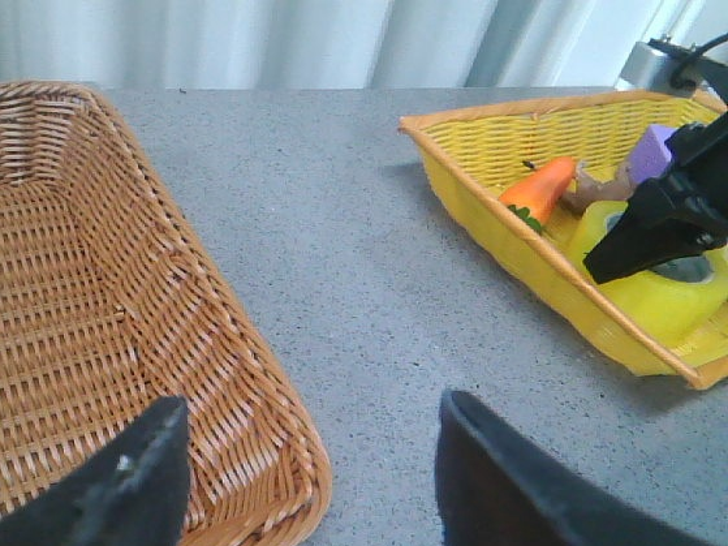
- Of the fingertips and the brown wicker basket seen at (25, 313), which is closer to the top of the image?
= the brown wicker basket seen at (25, 313)
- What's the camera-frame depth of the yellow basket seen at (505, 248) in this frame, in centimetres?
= 44.6
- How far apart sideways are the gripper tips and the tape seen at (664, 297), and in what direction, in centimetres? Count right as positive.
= 23.0
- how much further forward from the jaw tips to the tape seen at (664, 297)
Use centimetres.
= 28.5
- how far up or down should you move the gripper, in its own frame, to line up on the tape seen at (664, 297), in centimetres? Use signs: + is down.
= 8.0
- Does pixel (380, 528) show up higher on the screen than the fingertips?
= no
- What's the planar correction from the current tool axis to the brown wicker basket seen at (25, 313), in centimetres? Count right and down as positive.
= (-14.7, 6.0)
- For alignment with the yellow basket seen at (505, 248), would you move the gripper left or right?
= right
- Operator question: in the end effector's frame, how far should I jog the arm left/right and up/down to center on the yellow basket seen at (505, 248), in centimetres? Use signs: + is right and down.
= (13.9, 5.9)
